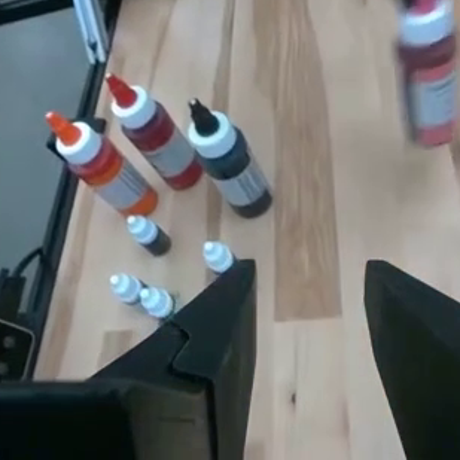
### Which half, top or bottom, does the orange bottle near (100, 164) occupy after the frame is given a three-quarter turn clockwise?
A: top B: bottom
B: bottom

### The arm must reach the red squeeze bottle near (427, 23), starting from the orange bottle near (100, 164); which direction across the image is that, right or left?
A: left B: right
B: right

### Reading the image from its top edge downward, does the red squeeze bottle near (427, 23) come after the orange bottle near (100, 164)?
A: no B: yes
A: no

